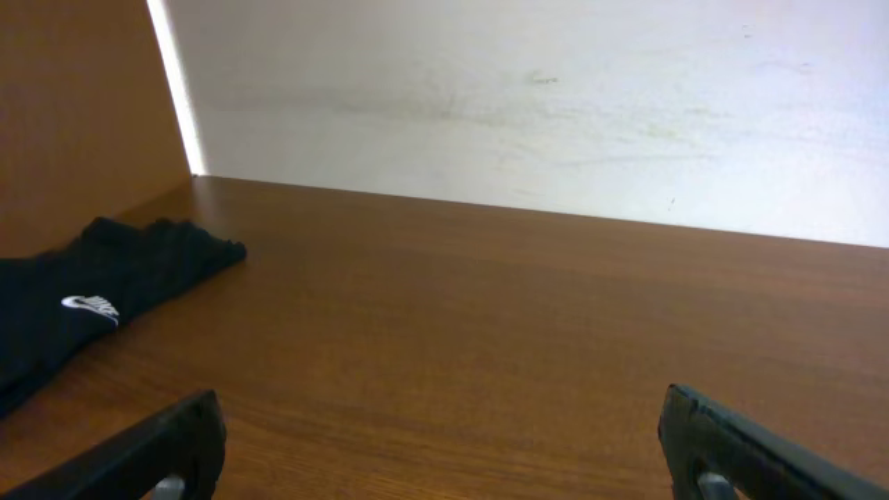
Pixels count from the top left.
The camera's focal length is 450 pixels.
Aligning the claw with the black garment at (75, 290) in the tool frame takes 317 mm to the left and 126 mm down.
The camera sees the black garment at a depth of 381 mm.
